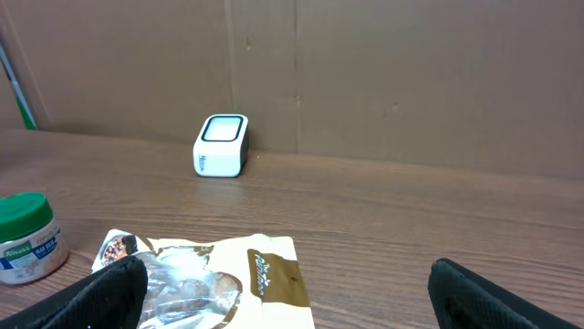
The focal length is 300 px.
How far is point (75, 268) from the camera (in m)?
0.353
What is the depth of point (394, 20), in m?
0.506
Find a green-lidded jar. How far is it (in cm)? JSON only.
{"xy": [33, 247], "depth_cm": 32.2}
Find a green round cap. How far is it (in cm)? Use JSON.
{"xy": [25, 208], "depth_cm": 32.1}
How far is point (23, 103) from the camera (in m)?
0.859
